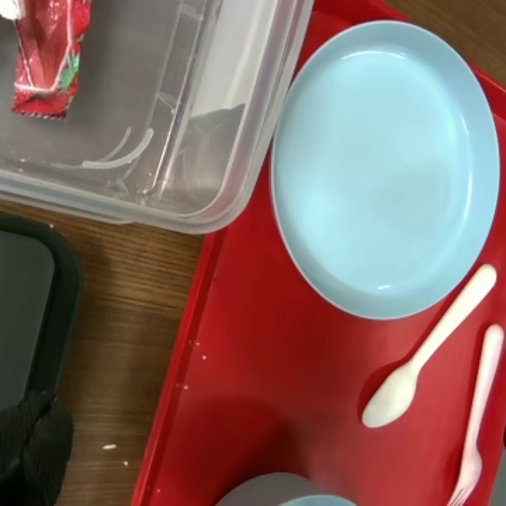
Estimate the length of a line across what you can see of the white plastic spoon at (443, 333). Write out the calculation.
Actual size: about 15.4 cm
Opposite edges: (370, 426), (495, 270)
Size in the image = sqrt((495 - 370)^2 + (426 - 270)^2) = 200 px
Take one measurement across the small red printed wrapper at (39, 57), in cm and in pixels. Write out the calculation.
Actual size: about 2.7 cm
Opposite edges: (18, 56), (78, 59)
Size in the image = sqrt((78 - 18)^2 + (59 - 56)^2) = 60 px
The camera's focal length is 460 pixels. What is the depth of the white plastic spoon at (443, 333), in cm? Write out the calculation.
Distance = focal length * actual size / size in the image = 460 * 15.4 / 200 = 35.4 cm
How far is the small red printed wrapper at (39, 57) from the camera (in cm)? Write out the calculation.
Distance = focal length * actual size / size in the image = 460 * 2.7 / 60 = 20.7 cm
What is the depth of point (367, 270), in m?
0.307
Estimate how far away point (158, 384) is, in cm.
25.5
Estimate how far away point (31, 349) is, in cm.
22.1
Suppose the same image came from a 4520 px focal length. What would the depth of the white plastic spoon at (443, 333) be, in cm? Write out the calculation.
Distance = focal length * actual size / size in the image = 4520 * 15.4 / 200 = 348.0 cm
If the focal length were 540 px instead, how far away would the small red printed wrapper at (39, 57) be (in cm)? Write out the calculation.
Distance = focal length * actual size / size in the image = 540 * 2.7 / 60 = 24.3 cm
